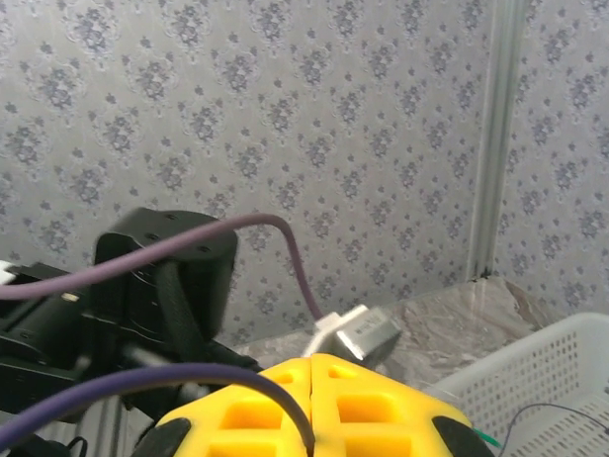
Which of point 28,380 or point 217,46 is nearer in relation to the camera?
point 28,380

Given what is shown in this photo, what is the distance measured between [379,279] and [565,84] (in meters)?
0.452

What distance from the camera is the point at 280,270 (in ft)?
2.258

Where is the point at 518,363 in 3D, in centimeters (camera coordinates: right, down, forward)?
(24.2, 15.3, 43.2)

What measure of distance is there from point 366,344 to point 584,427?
1.282 feet

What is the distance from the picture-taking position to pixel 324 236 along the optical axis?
2.276 ft

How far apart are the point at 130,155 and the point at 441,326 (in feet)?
1.825

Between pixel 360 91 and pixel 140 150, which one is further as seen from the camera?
pixel 360 91

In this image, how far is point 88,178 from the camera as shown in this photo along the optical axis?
0.534 meters

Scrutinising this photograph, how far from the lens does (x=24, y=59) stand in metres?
0.466

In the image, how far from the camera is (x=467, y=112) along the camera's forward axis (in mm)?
701

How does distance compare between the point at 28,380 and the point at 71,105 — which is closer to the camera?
the point at 28,380

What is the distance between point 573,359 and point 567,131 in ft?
1.171

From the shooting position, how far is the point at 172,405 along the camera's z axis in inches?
8.15

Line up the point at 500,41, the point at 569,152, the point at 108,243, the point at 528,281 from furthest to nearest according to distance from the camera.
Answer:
the point at 528,281
the point at 500,41
the point at 569,152
the point at 108,243

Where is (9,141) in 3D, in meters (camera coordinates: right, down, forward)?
(-0.377, -0.110, 0.489)

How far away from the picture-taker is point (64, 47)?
47.5 cm

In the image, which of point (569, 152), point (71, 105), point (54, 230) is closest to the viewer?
point (71, 105)

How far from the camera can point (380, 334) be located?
247 millimetres

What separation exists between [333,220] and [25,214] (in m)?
0.463

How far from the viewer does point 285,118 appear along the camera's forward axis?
0.596 meters

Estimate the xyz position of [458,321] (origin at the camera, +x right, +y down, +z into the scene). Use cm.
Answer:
(26.3, 16.0, 65.6)

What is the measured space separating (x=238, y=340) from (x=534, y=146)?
0.631 metres
